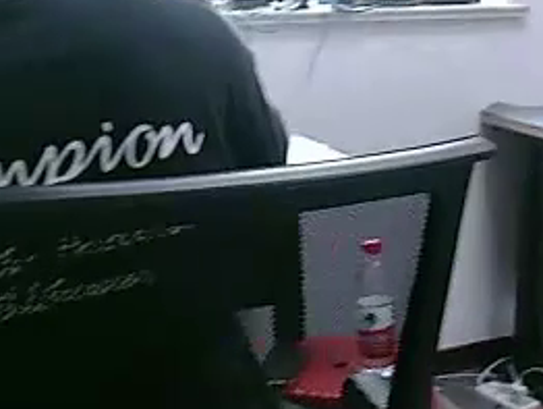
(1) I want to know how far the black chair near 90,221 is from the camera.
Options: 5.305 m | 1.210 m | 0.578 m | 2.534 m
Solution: 0.578 m
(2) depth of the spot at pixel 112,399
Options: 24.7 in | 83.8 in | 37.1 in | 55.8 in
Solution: 24.7 in
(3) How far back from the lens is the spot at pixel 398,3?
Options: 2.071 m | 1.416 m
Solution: 2.071 m
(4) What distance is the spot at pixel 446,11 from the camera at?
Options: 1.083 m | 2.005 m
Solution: 2.005 m
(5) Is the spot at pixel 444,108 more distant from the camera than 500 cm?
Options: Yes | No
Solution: No
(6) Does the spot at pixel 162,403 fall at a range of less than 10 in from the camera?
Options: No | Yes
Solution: No
